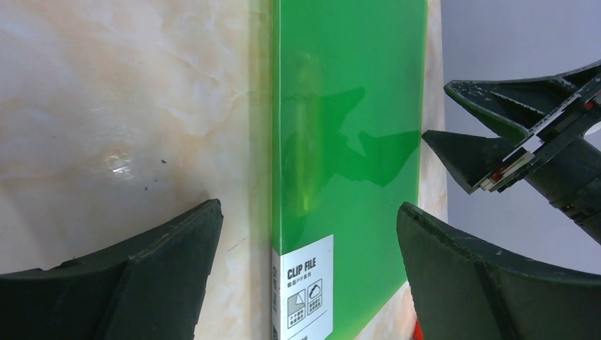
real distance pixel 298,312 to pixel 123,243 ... 121 millimetres
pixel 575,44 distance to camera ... 383 millimetres
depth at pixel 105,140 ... 115 millimetres
